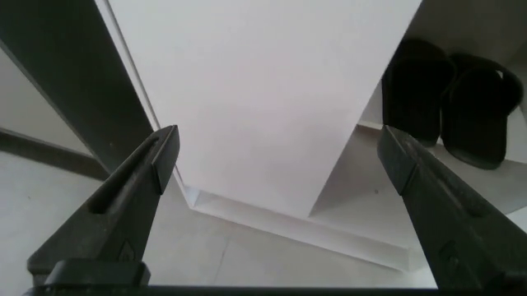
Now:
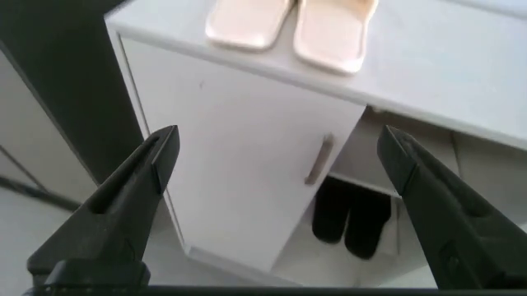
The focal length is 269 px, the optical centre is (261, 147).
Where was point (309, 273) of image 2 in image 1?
[360, 217]
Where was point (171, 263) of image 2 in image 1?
[175, 219]
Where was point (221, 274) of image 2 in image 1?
[239, 229]
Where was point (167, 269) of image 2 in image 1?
[170, 226]
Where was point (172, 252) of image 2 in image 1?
[176, 206]
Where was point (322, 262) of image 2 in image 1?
[377, 203]
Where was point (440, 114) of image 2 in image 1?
out of view
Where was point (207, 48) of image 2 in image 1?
out of view
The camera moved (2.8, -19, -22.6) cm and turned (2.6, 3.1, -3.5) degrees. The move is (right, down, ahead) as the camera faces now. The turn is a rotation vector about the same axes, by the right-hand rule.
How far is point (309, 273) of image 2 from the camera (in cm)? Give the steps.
Match in image 1: (360, 217)
Lens distortion: small
Without the rotation = (360, 217) rotated by (-2.6, -3.1, 3.5) degrees = (340, 234)
Disparity in y = 234 − 273 = -39 px
Pixels from centre = 234 − 147 = 87 px
Depth = (focal length × move down − pixels from centre × move ahead) ÷ disparity = (269 × (-19) − 87 × (-22.6)) ÷ (-39) = (-5111 − (-1966.2)) ÷ (-39) = -3144.8 ÷ (-39) = 80.6 cm
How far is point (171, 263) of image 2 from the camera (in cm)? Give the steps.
Match in image 1: (175, 219)
Lens distortion: small
Without the rotation = (175, 219) rotated by (-2.6, -3.1, 3.5) degrees = (153, 228)
Disparity in y = 228 − 263 = -35 px
Pixels from centre = 228 − 147 = 81 px
Depth = (focal length × move down − pixels from centre × move ahead) ÷ disparity = (269 × (-19) − 81 × (-22.6)) ÷ (-35) = (-5111 − (-1830.6)) ÷ (-35) = -3280.4 ÷ (-35) = 93.7 cm
